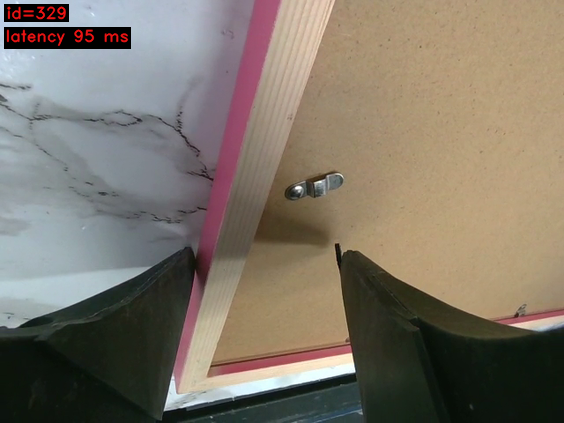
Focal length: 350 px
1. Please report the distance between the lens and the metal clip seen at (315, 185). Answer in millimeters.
136 mm.
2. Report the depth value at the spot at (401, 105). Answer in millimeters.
128 mm.
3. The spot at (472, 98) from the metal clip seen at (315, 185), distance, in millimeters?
73 mm.
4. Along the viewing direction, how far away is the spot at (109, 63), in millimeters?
98 mm.
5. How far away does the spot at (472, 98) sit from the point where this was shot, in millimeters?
138 mm.
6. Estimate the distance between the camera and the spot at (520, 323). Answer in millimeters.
320 mm.
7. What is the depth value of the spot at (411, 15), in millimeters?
109 mm.
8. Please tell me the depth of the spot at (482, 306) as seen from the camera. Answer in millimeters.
276 mm.
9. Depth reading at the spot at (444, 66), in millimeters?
124 mm.
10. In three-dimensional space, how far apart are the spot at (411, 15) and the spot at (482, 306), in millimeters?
247 mm.
